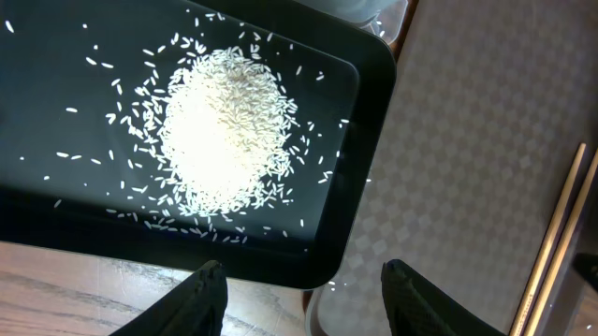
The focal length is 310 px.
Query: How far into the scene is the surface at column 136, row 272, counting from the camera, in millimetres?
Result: Its depth is about 229 mm.
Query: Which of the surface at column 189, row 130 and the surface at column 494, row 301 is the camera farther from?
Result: The surface at column 494, row 301, I'd say.
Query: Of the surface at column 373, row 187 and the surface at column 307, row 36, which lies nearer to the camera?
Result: I'd say the surface at column 307, row 36.
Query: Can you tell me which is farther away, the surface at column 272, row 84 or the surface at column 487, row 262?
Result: My answer is the surface at column 487, row 262.
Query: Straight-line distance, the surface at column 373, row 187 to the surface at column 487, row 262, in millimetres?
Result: It comes to 154 mm.
